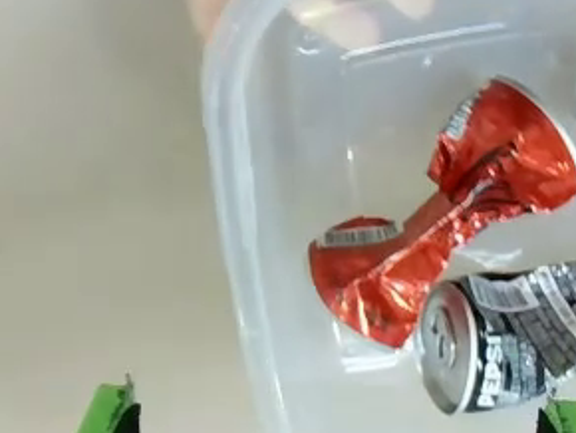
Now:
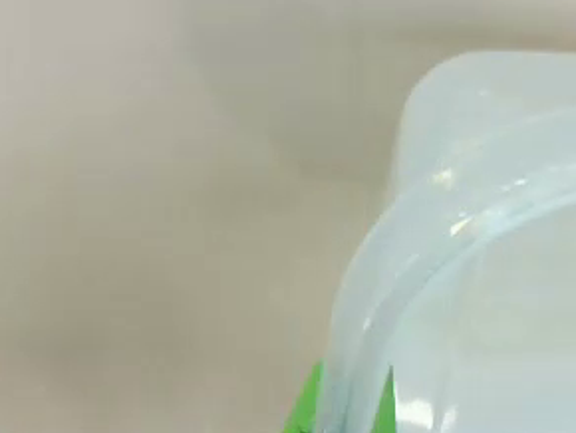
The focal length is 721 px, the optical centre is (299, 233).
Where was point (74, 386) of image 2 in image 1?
out of view
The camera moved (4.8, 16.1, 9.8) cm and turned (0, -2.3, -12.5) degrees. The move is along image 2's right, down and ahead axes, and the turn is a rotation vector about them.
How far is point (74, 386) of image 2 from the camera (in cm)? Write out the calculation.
Match in image 1: out of view, so can't triangulate
Depth by eye ≈ 37.8 cm
